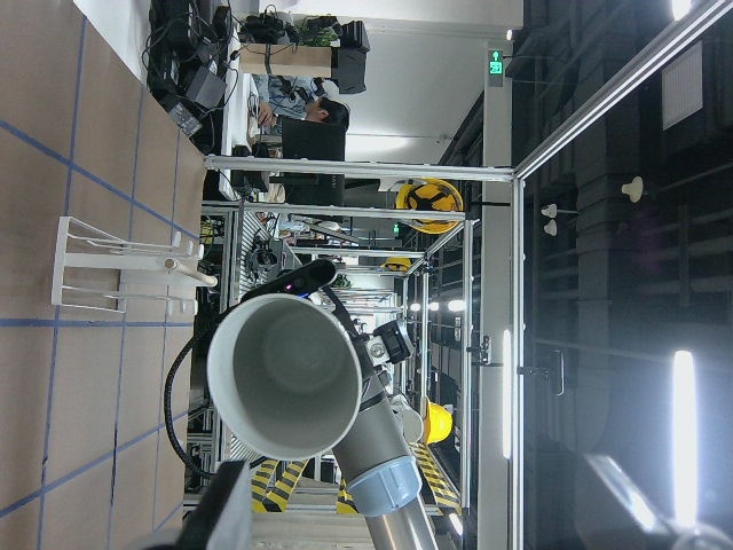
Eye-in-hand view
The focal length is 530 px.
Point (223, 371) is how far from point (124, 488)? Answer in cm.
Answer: 90.0 centimeters.
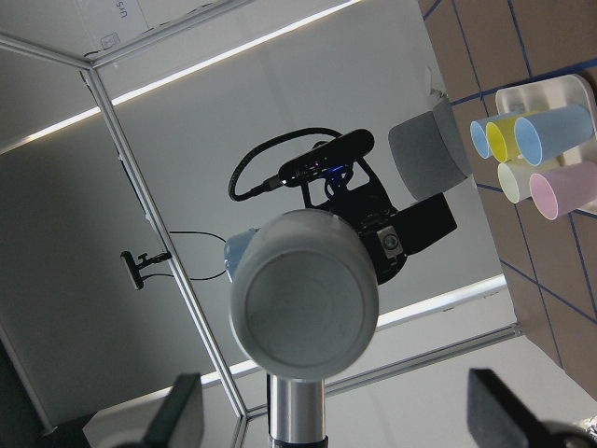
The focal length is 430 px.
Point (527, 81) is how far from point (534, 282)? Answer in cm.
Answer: 54.5 centimeters.
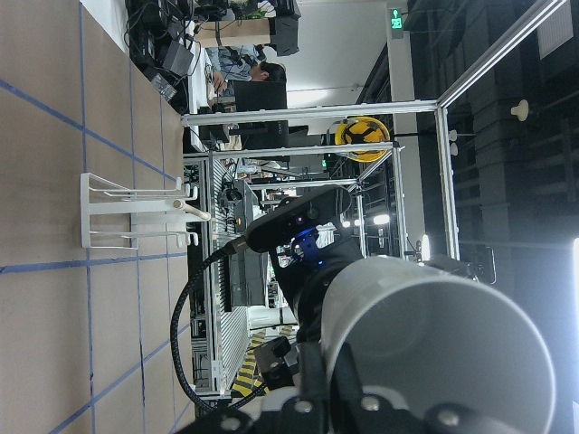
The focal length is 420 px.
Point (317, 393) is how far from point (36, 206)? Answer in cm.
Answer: 60.9 centimeters.
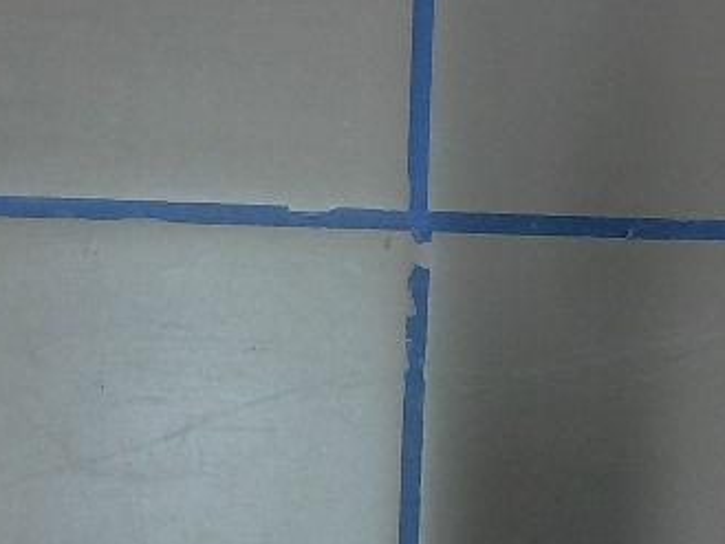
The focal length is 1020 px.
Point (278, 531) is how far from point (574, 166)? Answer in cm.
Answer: 23.1 centimeters.
